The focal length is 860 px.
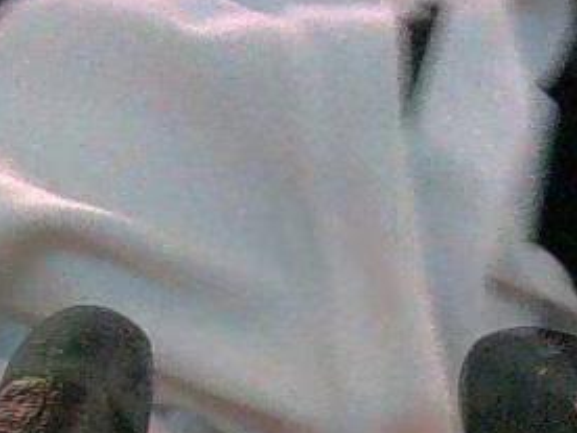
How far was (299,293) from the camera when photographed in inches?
5.19

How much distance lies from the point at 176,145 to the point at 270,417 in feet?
0.17

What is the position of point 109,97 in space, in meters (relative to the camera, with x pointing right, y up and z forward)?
(-0.033, 0.021, 0.156)

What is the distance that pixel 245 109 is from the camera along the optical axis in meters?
0.15

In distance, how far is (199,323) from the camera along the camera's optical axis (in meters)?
0.13

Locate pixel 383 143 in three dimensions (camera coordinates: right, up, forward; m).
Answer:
(0.015, 0.011, 0.140)

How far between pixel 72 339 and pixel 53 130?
7.9 cm

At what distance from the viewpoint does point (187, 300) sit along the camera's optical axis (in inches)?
5.23

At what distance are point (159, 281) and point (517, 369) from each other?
0.215ft

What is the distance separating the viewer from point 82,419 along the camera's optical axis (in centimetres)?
7.0

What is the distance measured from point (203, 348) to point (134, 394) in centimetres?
4.1

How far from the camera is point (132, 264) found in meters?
0.14

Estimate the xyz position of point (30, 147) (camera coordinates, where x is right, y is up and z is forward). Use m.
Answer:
(-0.047, 0.012, 0.153)

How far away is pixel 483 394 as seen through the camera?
0.312 feet

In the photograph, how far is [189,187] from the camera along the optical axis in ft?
0.48

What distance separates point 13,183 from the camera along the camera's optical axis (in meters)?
0.14

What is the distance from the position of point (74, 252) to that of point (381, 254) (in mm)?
49

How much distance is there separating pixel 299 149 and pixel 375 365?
0.127ft
